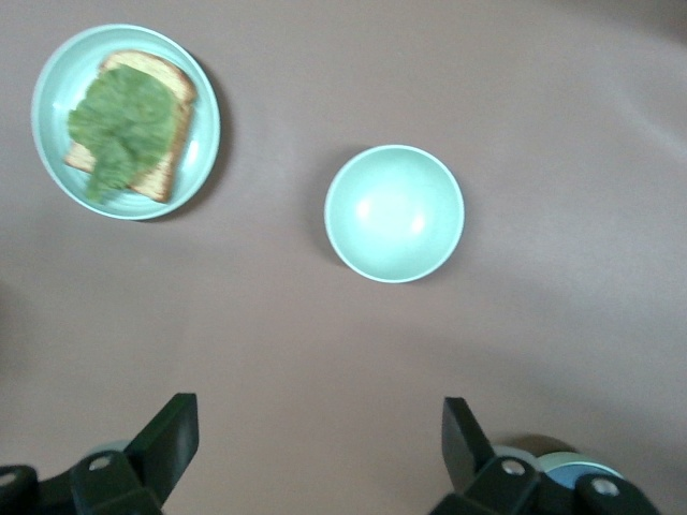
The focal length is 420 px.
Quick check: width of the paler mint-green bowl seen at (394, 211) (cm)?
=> 14 centimetres
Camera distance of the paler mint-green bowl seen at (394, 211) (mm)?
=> 451 millimetres
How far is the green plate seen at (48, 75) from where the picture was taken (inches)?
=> 17 inches
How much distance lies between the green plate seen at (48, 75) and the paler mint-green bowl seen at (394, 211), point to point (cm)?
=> 39 centimetres
